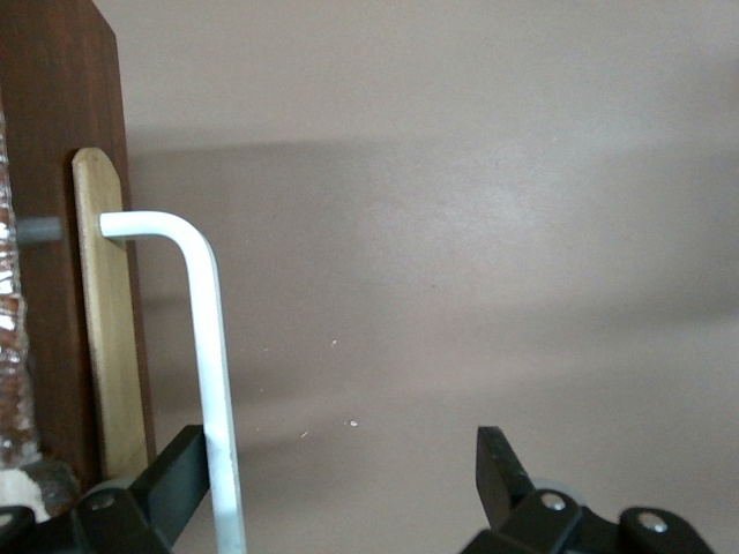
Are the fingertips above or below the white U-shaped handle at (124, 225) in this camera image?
Below
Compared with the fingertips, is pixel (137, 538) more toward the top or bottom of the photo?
Bottom
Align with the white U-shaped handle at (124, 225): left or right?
Left
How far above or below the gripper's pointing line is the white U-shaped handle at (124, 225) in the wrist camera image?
8.2cm up
